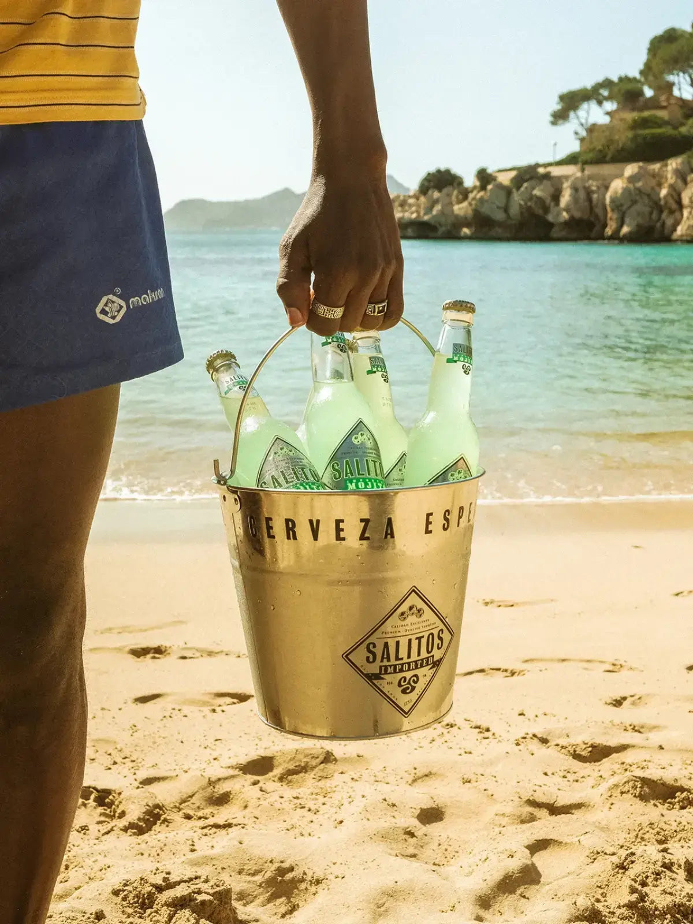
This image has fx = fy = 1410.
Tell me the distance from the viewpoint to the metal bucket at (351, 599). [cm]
117.9cm.

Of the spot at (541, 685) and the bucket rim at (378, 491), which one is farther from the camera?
The spot at (541, 685).

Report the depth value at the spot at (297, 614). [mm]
1197mm.

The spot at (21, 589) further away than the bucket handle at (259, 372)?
No.

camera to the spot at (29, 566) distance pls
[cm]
99.6cm.

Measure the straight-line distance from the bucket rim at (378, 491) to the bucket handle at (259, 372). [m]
0.181m.

